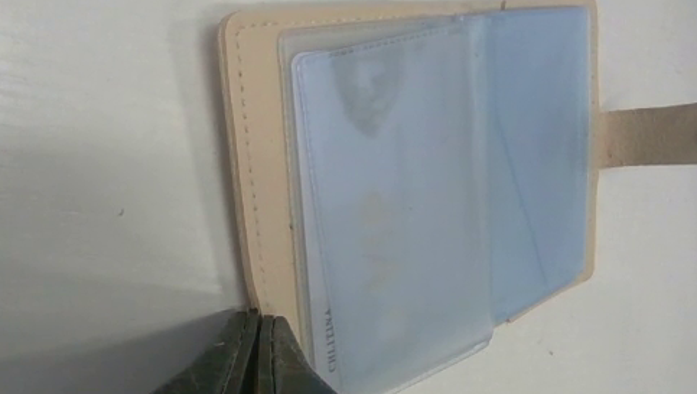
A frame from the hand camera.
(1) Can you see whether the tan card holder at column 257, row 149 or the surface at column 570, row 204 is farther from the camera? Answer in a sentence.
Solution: Looking at the tan card holder at column 257, row 149 and the surface at column 570, row 204, the one further back is the surface at column 570, row 204.
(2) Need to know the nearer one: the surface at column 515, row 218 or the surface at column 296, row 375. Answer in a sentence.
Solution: Comparing the surface at column 515, row 218 and the surface at column 296, row 375, the smaller distance from the camera belongs to the surface at column 296, row 375.
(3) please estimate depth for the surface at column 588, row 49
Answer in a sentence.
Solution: In this image, the depth of the surface at column 588, row 49 is roughly 23.2 cm.
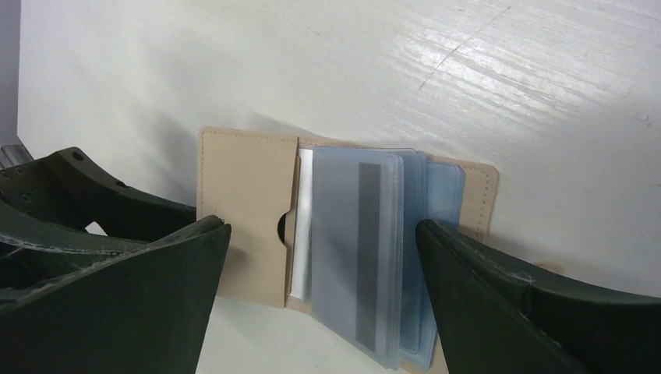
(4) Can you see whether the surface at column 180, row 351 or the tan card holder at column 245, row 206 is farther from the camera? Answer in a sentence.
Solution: Looking at the surface at column 180, row 351 and the tan card holder at column 245, row 206, the one further back is the tan card holder at column 245, row 206.
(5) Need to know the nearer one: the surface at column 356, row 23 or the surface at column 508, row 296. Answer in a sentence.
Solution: Comparing the surface at column 356, row 23 and the surface at column 508, row 296, the smaller distance from the camera belongs to the surface at column 508, row 296.
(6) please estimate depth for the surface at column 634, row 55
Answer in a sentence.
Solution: In this image, the depth of the surface at column 634, row 55 is roughly 11.0 cm.
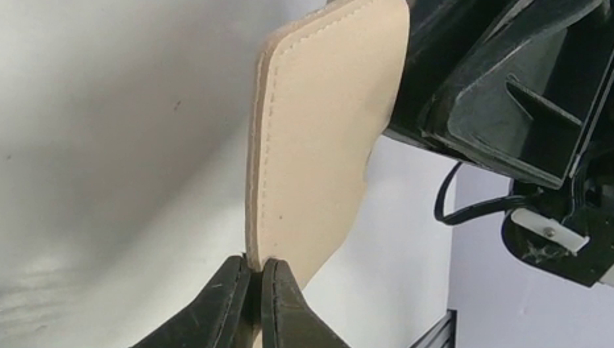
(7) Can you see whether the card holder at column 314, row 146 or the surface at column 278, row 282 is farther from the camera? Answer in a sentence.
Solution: Looking at the card holder at column 314, row 146 and the surface at column 278, row 282, the one further back is the card holder at column 314, row 146.
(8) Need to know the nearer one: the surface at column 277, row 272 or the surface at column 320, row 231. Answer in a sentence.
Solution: Comparing the surface at column 277, row 272 and the surface at column 320, row 231, the smaller distance from the camera belongs to the surface at column 277, row 272.
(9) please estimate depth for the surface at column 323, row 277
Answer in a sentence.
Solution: In this image, the depth of the surface at column 323, row 277 is roughly 37.4 cm.
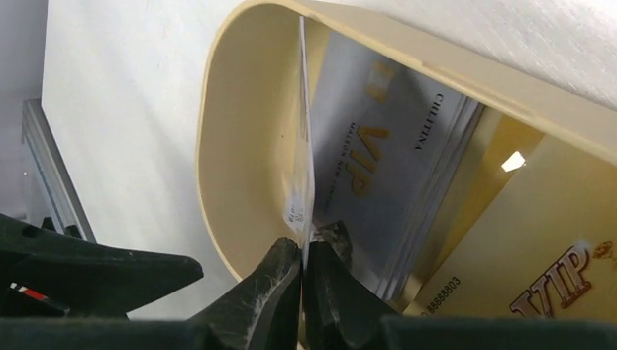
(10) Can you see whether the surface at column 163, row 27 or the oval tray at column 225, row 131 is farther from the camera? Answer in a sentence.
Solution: Looking at the surface at column 163, row 27 and the oval tray at column 225, row 131, the one further back is the surface at column 163, row 27.
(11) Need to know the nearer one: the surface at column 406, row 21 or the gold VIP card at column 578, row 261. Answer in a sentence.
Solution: Comparing the surface at column 406, row 21 and the gold VIP card at column 578, row 261, the smaller distance from the camera belongs to the gold VIP card at column 578, row 261.
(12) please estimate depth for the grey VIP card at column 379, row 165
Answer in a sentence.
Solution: In this image, the depth of the grey VIP card at column 379, row 165 is roughly 13.8 cm.
